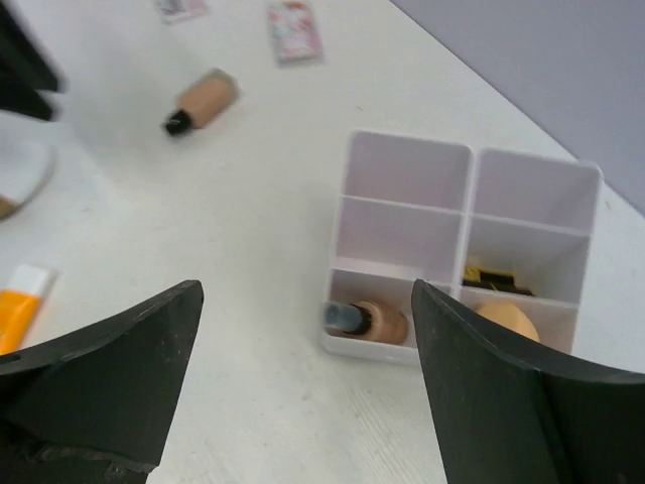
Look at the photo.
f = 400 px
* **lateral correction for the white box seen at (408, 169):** right 7.5 cm
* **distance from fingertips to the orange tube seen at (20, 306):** 33.4 cm
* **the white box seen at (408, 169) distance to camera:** 32.1 cm
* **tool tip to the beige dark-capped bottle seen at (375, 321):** 17.1 cm
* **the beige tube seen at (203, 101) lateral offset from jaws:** left 13.2 cm
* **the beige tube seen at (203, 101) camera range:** 44.6 cm
